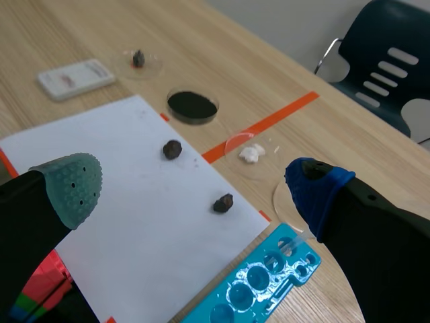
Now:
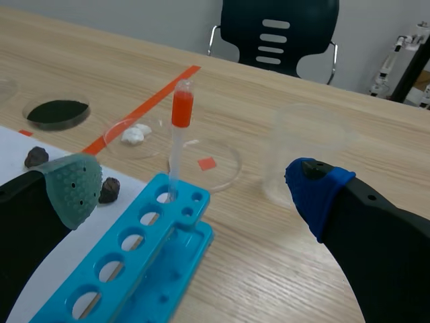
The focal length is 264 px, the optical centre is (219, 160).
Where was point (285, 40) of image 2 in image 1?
[404, 76]
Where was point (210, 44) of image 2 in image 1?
[324, 55]
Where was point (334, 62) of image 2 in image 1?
out of view
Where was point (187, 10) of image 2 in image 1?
[314, 12]
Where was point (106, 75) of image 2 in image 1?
[234, 76]
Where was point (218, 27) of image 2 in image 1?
[339, 40]
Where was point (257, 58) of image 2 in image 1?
[365, 83]
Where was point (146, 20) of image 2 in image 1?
[271, 10]
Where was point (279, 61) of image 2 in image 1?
[387, 93]
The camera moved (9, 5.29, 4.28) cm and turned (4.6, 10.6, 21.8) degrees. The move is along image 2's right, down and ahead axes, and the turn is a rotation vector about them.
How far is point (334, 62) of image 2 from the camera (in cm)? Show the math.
Match in image 1: out of view, so can't triangulate
Depth by eye: about 102.9 cm
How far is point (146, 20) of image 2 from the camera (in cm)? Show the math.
Match in image 1: (271, 10)
Lens distortion: small
Without the rotation = (271, 10) rotated by (-4.6, -10.6, -21.8) degrees = (169, 37)
Parallax in x = 169 - 146 = 23 px
Pixels from centre = 169 - 219 = -50 px
Depth = (focal length * move right - pixels from centre * move ahead) / parallax = (264 * 9 - (-50) * 4.28) / 23 = (2376 - (-214)) / 23 = 2590 / 23 = 112.6 cm
